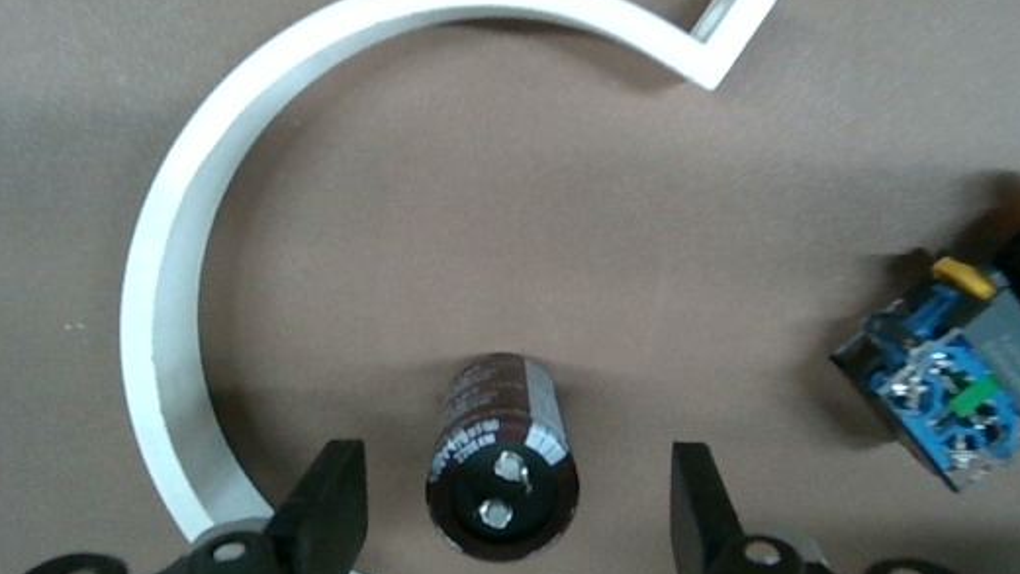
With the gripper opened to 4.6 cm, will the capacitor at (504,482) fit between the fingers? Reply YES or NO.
YES
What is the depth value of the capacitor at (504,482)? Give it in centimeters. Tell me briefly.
It's 14.2 cm away.
